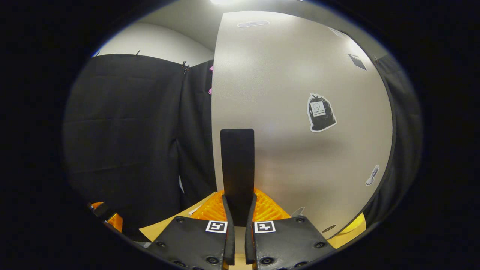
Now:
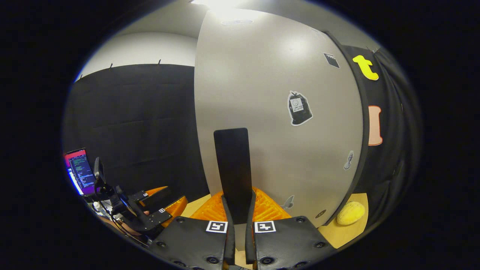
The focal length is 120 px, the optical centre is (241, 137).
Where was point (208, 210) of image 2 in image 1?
on the gripper
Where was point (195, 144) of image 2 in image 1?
[161, 151]
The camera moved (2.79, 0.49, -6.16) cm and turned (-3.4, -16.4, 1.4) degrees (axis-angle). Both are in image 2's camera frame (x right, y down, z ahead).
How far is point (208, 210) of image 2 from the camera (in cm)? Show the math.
In image 1: it moves with the camera, so can't triangulate
Estimated depth ≈ 8.2 cm
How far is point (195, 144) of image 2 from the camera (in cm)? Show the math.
In image 1: (161, 151)
Lens distortion: too large to triangulate
Estimated depth ≈ 50.8 cm
